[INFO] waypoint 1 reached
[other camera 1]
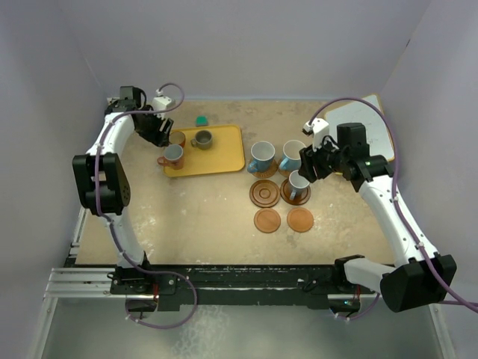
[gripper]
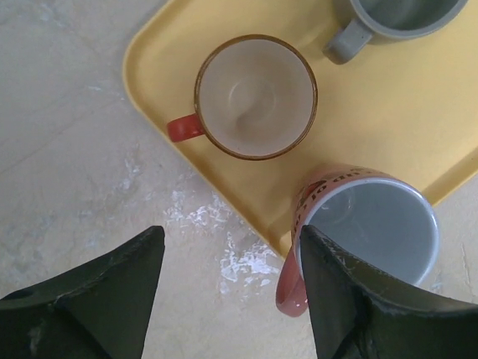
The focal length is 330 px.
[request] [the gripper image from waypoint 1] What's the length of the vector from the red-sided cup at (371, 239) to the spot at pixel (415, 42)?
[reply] Approx. 5.3 inches
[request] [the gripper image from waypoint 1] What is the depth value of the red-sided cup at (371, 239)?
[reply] Approx. 7.7 inches
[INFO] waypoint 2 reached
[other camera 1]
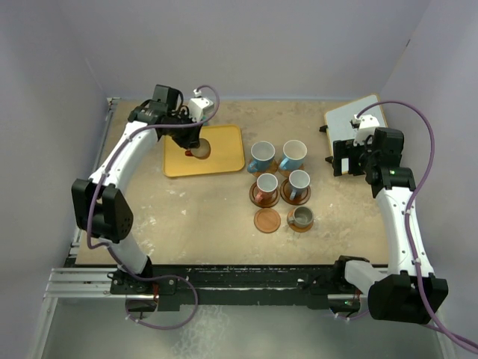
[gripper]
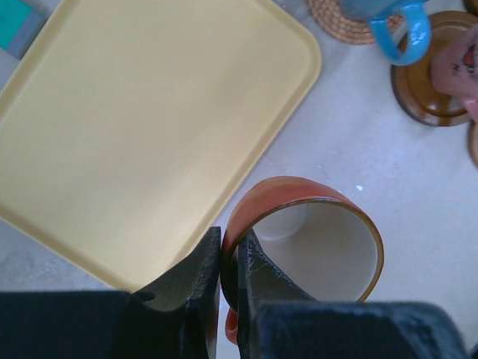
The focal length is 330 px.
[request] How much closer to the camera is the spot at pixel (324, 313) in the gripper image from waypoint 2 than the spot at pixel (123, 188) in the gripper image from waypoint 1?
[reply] 8.3 inches
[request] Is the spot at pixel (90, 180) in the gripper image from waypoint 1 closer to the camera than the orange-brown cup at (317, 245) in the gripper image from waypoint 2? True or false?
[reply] False
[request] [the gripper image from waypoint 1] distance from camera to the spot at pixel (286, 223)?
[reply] Approx. 9.7 inches
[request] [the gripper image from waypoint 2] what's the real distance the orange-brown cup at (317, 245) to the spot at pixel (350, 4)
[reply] Approx. 8.7 inches
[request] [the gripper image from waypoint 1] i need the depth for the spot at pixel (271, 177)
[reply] Approx. 9.4 inches
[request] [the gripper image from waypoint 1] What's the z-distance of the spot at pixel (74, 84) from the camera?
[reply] Approx. 8.9 inches
